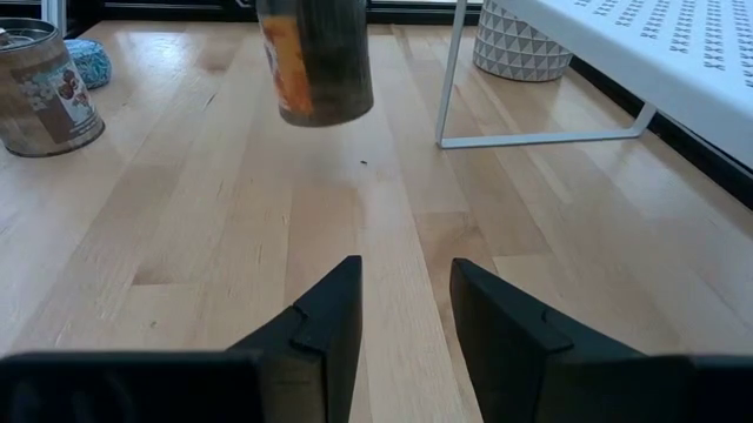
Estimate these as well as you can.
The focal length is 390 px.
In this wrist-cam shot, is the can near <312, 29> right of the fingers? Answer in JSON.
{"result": false}
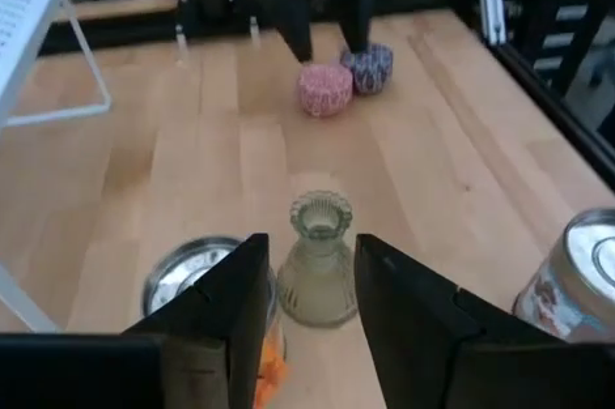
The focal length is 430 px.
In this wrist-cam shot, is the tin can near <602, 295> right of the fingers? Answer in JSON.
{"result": true}
